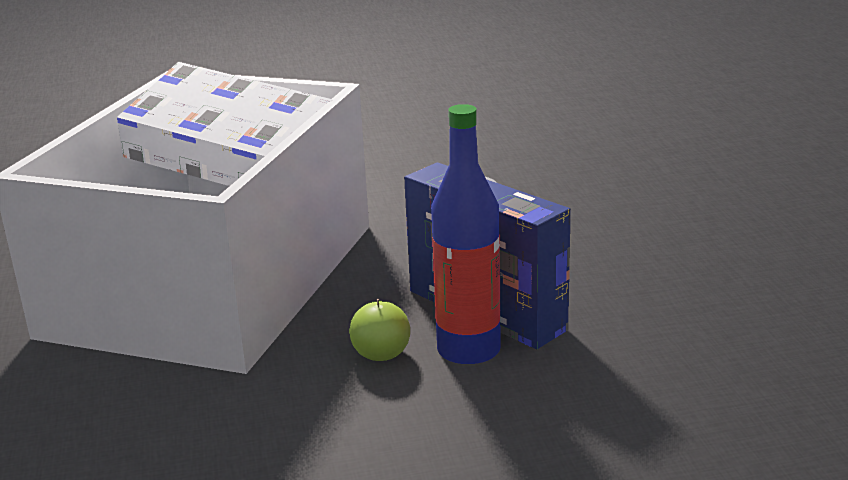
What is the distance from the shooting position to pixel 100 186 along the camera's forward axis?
1.251 metres

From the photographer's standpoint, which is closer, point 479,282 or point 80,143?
point 479,282

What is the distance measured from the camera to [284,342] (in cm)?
135.5

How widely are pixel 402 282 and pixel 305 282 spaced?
0.133 meters

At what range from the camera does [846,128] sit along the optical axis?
190.1cm

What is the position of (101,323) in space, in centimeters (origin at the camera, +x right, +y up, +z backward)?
(-38.8, -10.0, -133.5)

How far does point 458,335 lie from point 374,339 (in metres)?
0.097

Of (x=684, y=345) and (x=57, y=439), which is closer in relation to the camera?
(x=57, y=439)

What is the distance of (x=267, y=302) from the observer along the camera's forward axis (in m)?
1.330

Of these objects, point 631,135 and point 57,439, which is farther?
point 631,135

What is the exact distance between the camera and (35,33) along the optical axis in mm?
2649

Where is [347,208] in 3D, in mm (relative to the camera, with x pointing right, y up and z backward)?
(-106, 44, -1543)

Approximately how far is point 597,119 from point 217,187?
0.710 metres

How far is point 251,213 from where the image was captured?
4.147ft

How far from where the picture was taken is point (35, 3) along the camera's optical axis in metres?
2.909

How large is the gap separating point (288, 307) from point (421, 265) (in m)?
0.177

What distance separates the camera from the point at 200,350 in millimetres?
1303
